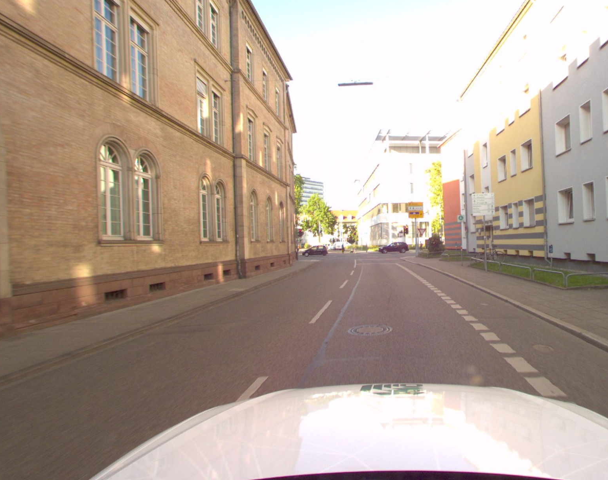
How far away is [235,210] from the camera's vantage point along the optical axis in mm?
19670

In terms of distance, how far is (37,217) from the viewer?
361 inches

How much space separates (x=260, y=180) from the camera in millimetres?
22820

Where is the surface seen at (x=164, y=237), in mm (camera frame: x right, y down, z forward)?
(-4298, -79, 13653)

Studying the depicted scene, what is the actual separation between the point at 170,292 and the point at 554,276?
12.4 meters

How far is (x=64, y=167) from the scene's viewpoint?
390 inches

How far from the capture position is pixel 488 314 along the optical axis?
7.12 metres

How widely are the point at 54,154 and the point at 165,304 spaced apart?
4.52 meters

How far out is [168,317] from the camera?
390 inches

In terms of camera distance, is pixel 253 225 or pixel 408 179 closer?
pixel 253 225

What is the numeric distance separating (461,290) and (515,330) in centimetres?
549

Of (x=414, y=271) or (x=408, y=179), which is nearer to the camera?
(x=414, y=271)

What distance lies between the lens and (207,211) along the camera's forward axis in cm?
1705

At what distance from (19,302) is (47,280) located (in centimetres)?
84

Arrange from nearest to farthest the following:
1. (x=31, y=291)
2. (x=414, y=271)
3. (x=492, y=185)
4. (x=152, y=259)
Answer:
(x=31, y=291) → (x=152, y=259) → (x=414, y=271) → (x=492, y=185)

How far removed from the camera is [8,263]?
8459 mm

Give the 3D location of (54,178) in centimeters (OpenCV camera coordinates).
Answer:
(-520, -133, 964)

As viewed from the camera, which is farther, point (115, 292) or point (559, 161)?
point (559, 161)

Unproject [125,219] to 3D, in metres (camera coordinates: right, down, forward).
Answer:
(-4.80, -0.56, 12.08)

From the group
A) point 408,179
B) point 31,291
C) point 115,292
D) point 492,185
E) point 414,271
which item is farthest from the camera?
point 408,179

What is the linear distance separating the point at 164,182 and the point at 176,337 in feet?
24.5

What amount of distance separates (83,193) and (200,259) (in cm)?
609

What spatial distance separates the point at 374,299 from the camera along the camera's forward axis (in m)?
9.92
